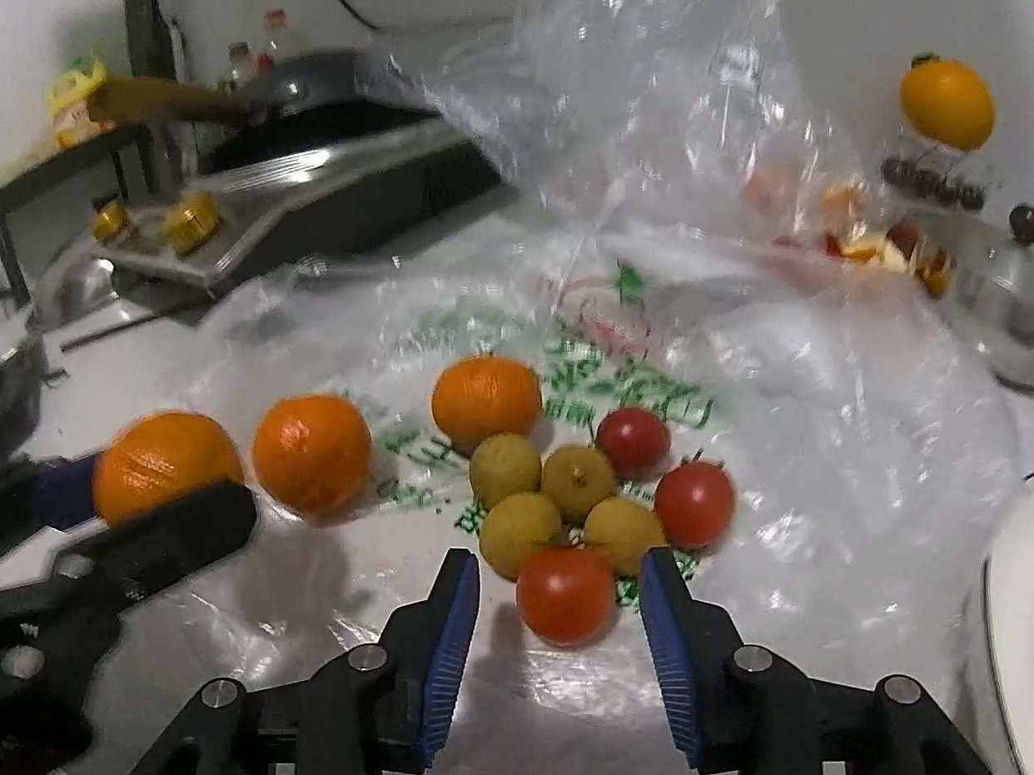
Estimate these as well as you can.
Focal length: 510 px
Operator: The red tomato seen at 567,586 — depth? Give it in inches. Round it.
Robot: 5 inches
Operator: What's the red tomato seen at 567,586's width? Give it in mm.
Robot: 27 millimetres
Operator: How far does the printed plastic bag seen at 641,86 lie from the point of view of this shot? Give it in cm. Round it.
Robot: 25 centimetres
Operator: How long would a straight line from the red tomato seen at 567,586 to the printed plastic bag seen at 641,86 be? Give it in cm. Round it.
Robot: 28 centimetres
